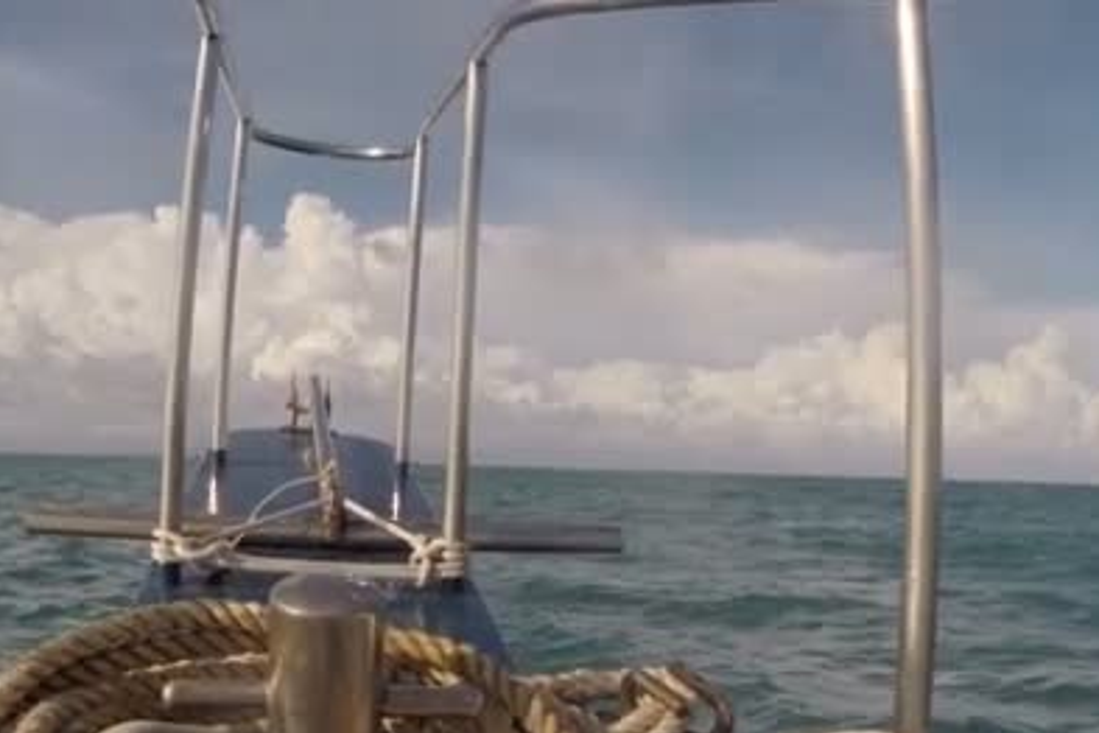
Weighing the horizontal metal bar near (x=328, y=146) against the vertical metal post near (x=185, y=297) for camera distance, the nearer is the vertical metal post.
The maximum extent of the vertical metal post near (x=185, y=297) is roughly 3 ft.
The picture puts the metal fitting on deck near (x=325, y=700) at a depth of 5 ft.
